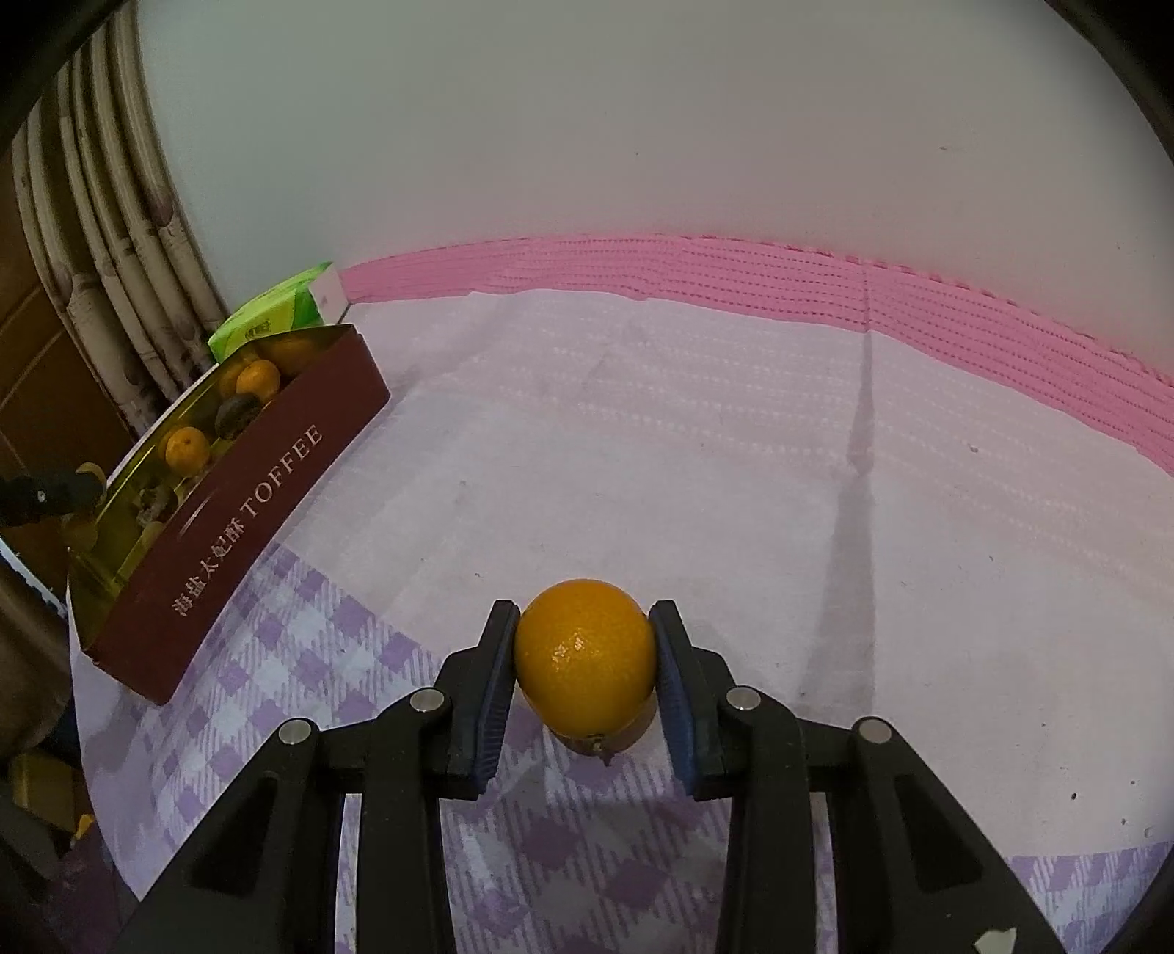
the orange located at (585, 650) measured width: 0.033m
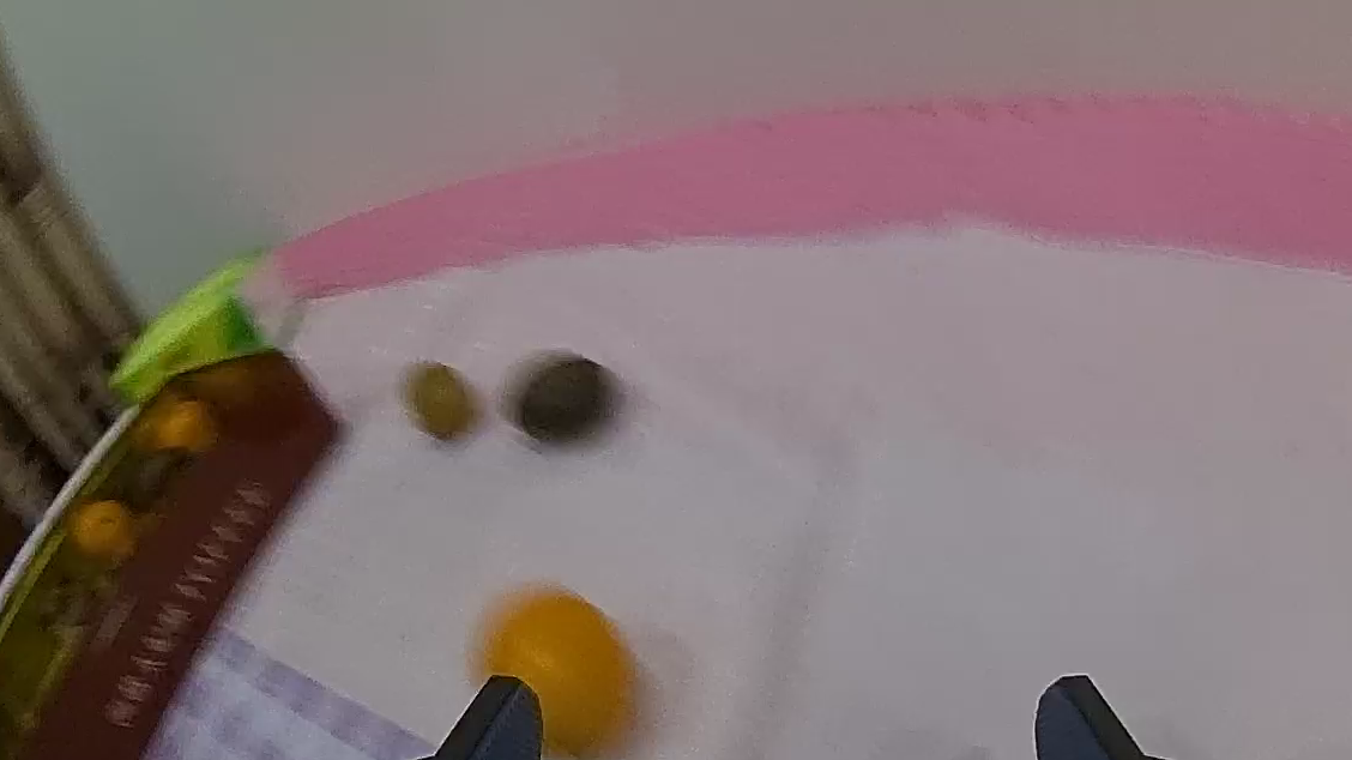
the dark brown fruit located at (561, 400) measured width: 0.038m
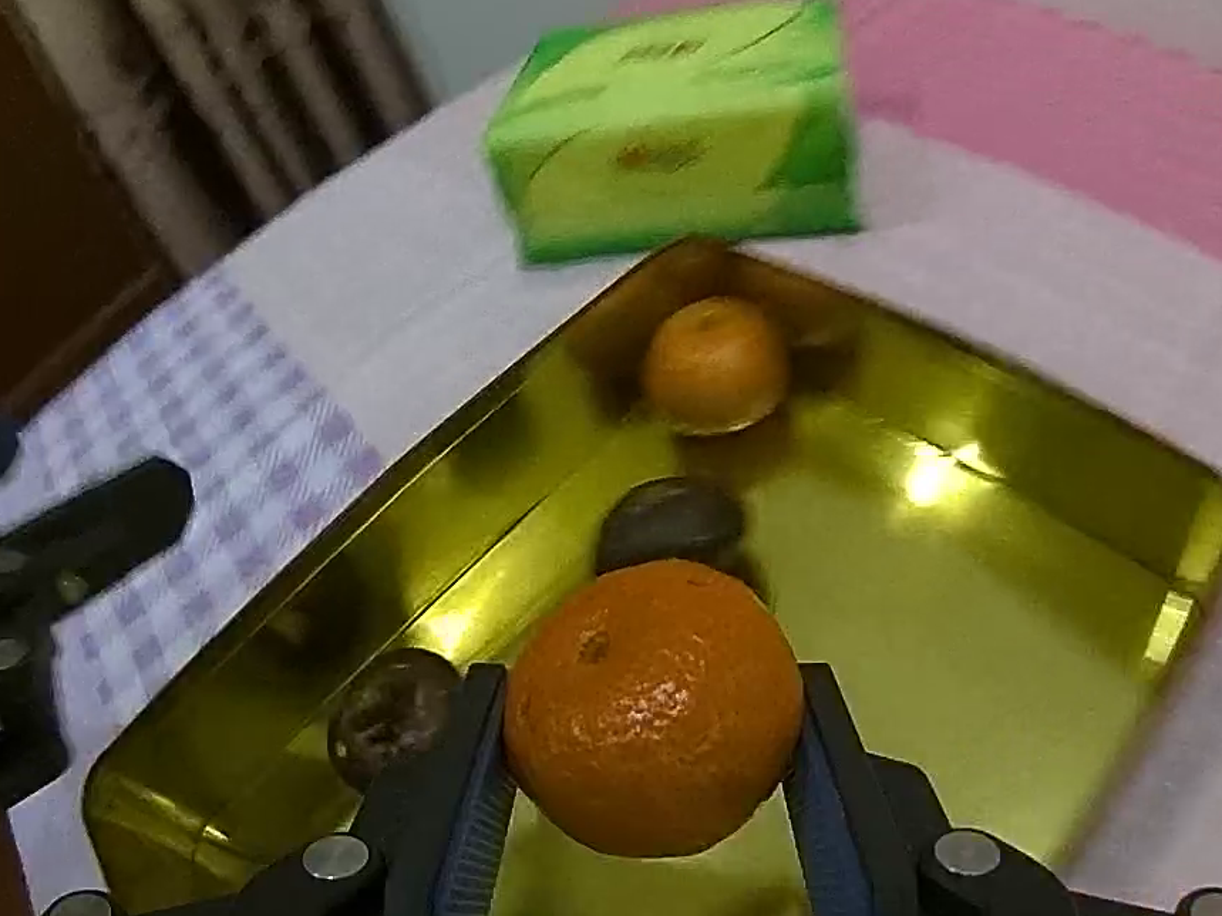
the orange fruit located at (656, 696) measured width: 0.037m
